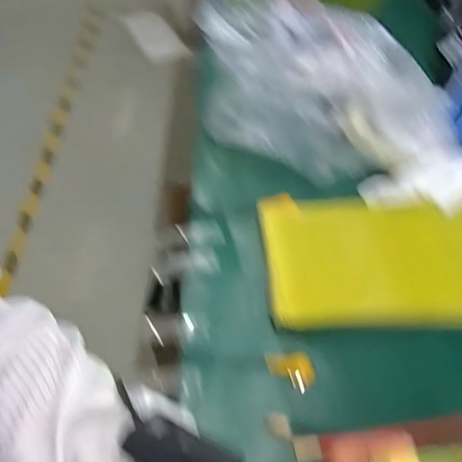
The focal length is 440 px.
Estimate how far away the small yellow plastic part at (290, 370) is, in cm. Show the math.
Opposite edges: (266, 354), (311, 385)
Actual span ≈ 5.0 cm
Apparent span = √((311 − 266)² + (385 − 354)²) = 55 px
Distance from the camera = focal length × actual span / apparent span = 440 × 5.0 / 55 = 40.0 cm
